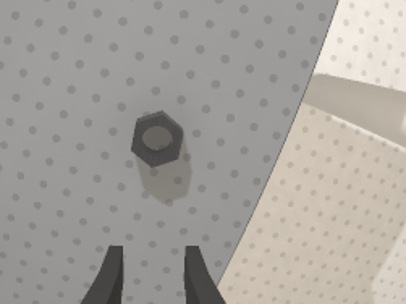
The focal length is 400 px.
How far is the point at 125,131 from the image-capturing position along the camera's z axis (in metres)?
0.270

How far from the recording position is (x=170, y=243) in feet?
0.974

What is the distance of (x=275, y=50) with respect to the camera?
268 mm

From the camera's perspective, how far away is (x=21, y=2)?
237mm

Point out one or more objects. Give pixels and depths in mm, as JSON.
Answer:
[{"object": "nut", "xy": [157, 154], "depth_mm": 265}]

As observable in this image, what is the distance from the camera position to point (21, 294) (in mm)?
296

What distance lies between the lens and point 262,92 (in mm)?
274
